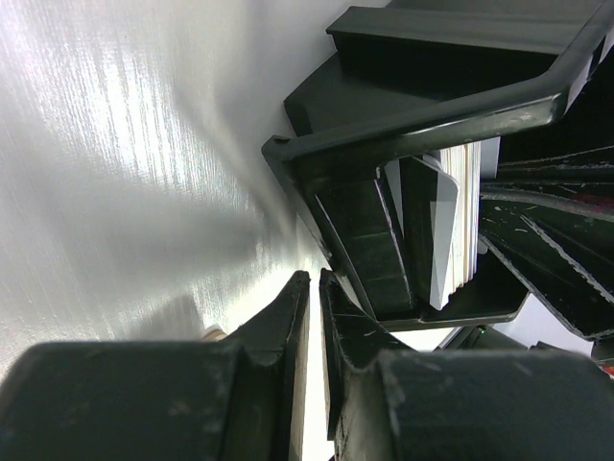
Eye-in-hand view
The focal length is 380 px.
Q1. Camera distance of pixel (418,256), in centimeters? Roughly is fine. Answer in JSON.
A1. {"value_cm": 13}

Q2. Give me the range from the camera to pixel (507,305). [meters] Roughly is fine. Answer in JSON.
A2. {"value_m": 0.16}

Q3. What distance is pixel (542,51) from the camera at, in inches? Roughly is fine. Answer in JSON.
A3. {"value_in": 3}

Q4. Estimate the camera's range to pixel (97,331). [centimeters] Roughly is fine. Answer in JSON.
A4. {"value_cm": 11}

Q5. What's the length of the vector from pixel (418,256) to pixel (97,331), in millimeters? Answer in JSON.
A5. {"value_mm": 106}

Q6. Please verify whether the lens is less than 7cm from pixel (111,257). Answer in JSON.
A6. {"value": false}

